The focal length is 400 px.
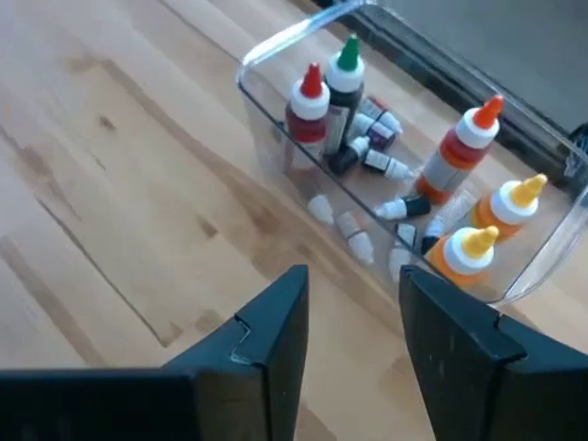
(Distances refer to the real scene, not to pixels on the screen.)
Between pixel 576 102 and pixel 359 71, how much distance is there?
1.76m

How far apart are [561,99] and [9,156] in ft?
6.17

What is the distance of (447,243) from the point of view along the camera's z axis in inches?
9.76

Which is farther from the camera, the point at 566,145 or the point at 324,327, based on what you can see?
the point at 566,145

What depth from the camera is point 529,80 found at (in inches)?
63.39

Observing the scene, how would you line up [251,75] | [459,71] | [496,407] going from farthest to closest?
1. [459,71]
2. [251,75]
3. [496,407]

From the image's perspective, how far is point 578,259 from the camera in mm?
347

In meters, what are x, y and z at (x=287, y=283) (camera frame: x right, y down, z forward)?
(-0.001, 0.014, 0.092)

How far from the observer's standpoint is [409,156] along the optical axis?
1.258 ft

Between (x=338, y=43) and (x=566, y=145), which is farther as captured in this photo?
(x=338, y=43)

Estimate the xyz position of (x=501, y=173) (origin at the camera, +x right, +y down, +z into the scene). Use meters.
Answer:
(0.207, -0.047, 0.382)

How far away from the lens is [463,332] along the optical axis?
0.225 ft

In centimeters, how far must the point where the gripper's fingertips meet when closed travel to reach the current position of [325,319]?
21.0

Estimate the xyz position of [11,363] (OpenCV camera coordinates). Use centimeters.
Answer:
(-19.1, 9.7, 28.5)

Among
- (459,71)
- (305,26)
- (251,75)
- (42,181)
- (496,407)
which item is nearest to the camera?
(496,407)

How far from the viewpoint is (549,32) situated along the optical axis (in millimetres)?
1758

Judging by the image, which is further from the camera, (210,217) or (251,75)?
(210,217)

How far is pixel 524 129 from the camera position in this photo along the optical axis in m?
0.38

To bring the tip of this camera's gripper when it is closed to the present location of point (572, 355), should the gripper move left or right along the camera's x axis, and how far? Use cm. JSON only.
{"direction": "right", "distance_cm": 2.4}

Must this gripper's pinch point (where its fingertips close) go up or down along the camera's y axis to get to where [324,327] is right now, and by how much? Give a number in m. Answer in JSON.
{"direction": "down", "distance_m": 0.064}

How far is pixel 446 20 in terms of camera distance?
1.75m

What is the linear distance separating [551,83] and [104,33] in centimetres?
180.2

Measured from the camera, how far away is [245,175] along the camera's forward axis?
0.36 meters

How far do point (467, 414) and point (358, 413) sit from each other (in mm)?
237

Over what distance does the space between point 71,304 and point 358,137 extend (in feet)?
0.89

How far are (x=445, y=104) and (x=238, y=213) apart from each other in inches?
9.88

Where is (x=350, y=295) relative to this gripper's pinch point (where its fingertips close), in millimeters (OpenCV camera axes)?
(27, 42, 211)
